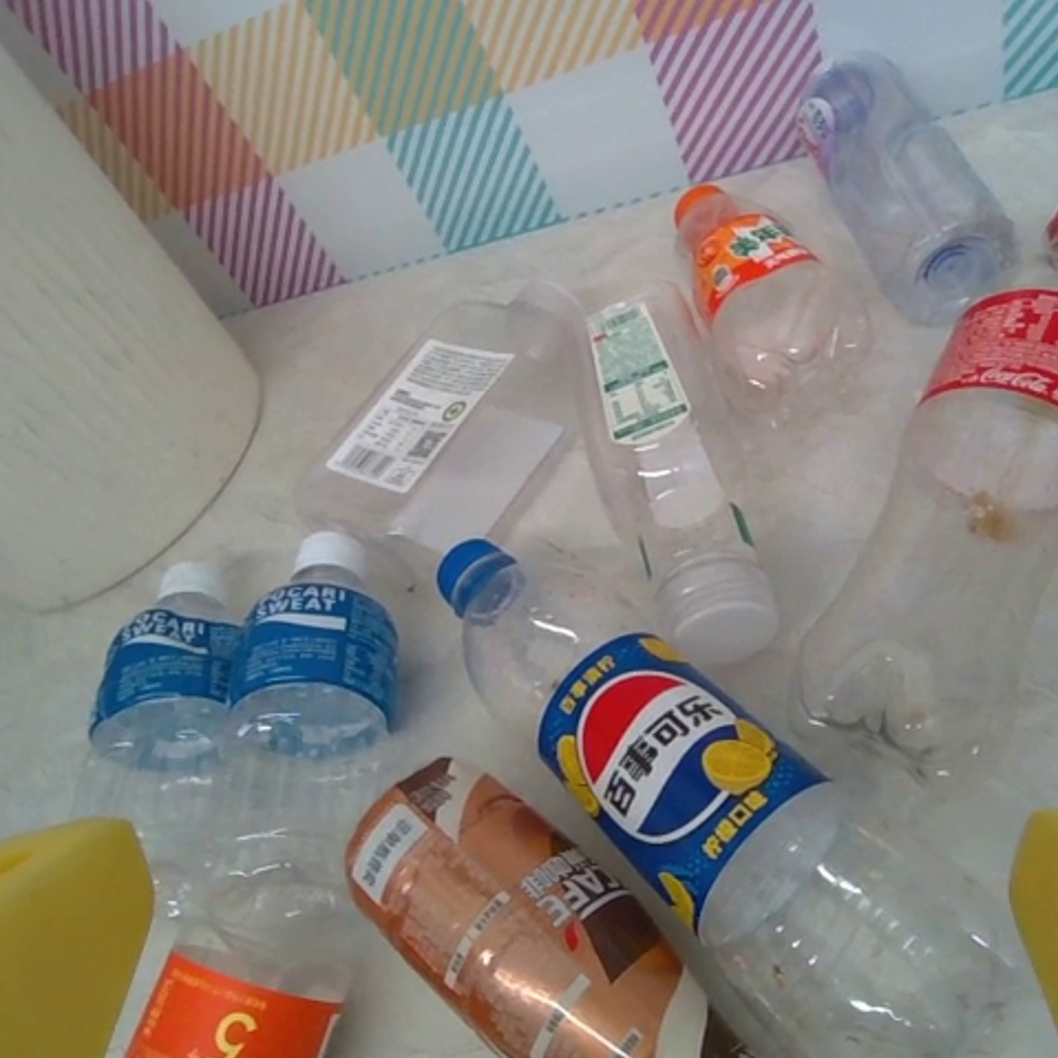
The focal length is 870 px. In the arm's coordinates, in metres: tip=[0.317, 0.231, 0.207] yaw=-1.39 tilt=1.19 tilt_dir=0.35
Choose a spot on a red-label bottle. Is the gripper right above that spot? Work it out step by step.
Red-label bottle: pixel (1017, 376)
Spot straight below the gripper: below the image
Error right in the image ≈ 0.097 m
Error up in the image ≈ 0.179 m
Image right, in the arm's axes = (cos(yaw), sin(yaw)) = (cos(-1.39), sin(-1.39)) = (0.180, -0.984)
Image up, in the arm's axes = (-sin(yaw), cos(yaw)) = (0.984, 0.180)
Move = error right × image right + error up × image up = 0.097 × (0.180, -0.984) + 0.179 × (0.984, 0.180) = (0.194, -0.063) m
Target = tip + move = (0.317, 0.231) + (0.194, -0.063) = (0.511, 0.168) m
Length of the move = √(0.194² + (-0.063)²) = 0.204 m
Lined up (within 0.02 m)? 0.204 ≥ 0.02, so no
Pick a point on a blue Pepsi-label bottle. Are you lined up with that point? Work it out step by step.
Blue Pepsi-label bottle: pixel (674, 763)
Spot straight below the gripper: below the image
Error right in the image ≈ -0.024 m
Error up in the image ≈ 0.074 m
Image right, in the arm's axes = (cos(yaw), sin(yaw)) = (cos(-1.39), sin(-1.39)) = (0.180, -0.984)
Image up, in the arm's axes = (-sin(yaw), cos(yaw)) = (0.984, 0.180)
Move = error right × image right + error up × image up = -0.024 × (0.180, -0.984) + 0.074 × (0.984, 0.180) = (0.068, 0.037) m
Target = tip + move = (0.317, 0.231) + (0.068, 0.037) = (0.385, 0.268) m
Length of the move = √(0.068² + 0.037²) = 0.077 m
Lined up (within 0.02 m)? 0.077 ≥ 0.02, so no
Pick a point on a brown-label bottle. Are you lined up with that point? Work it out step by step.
Brown-label bottle: pixel (509, 906)
Spot straight below the gripper: below the image
Error right in the image ≈ -0.076 m
Error up in the image ≈ 0.042 m
Image right, in the arm's axes = (cos(yaw), sin(yaw)) = (cos(-1.39), sin(-1.39)) = (0.180, -0.984)
Image up, in the arm's axes = (-sin(yaw), cos(yaw)) = (0.984, 0.180)
Move = error right × image right + error up × image up = -0.076 × (0.180, -0.984) + 0.042 × (0.984, 0.180) = (0.028, 0.082) m
Target = tip + move = (0.317, 0.231) + (0.028, 0.082) = (0.345, 0.313) m
Length of the move = √(0.028² + 0.082²) = 0.087 m
Lined up (within 0.02 m)? 0.087 ≥ 0.02, so no
